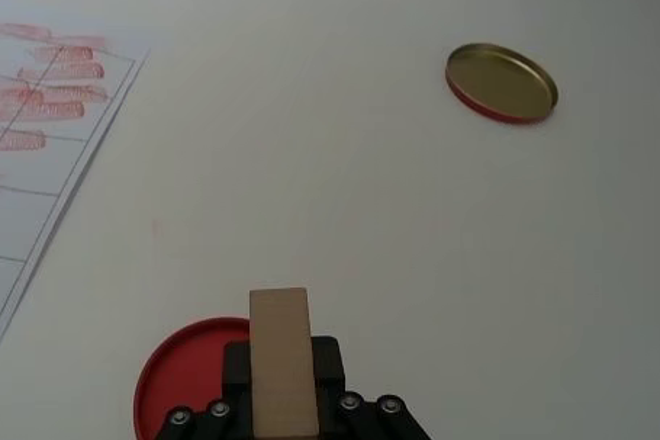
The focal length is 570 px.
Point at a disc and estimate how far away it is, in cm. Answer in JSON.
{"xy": [502, 83], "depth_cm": 31.9}
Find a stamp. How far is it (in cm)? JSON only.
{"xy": [282, 328], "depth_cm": 16.5}
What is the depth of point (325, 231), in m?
0.26
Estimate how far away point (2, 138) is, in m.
0.26
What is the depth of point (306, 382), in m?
0.16
